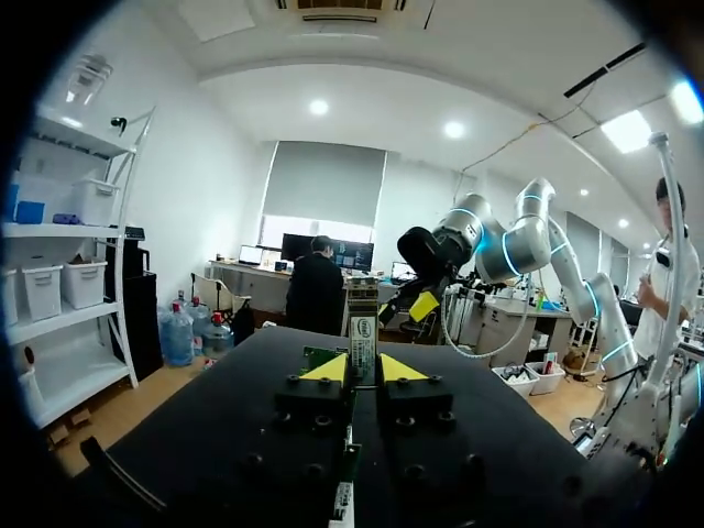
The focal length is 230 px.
point column 473, row 304 z-depth (m) = 2.2
depth margin point column 208, row 219 over point column 520, row 101 (m) = 1.0
point column 473, row 304–point column 459, row 189 distance (m) = 1.8
closer to viewer point column 459, row 189 vs point column 454, row 105 = point column 454, row 105
lens-to-point column 240, row 314 distance (m) = 2.0
depth to point column 272, row 220 (m) = 3.1
